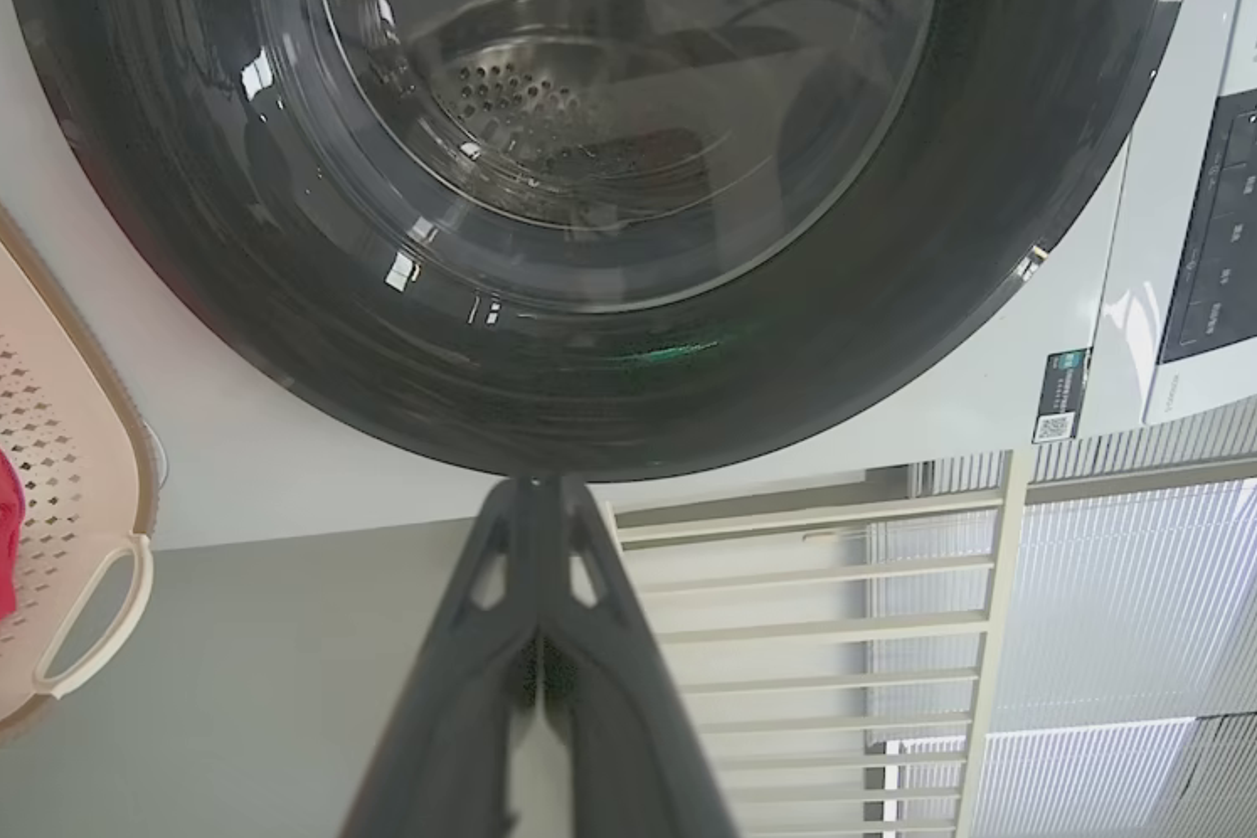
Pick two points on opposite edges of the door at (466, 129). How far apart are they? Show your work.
True size ≈ 49.6 cm
Opposite edges: (64, 129), (1129, 129)
Size in the image = 1129 - 64 = 1065 px
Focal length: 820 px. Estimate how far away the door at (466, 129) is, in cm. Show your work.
Distance = focal length * true size / size in the image = 820 * 49.6 / 1065 = 38.2 cm
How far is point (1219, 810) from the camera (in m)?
2.379
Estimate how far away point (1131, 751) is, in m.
2.242
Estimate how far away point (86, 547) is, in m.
0.524
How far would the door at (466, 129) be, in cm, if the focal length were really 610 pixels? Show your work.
Distance = focal length * true size / size in the image = 610 * 49.6 / 1065 = 28.4 cm
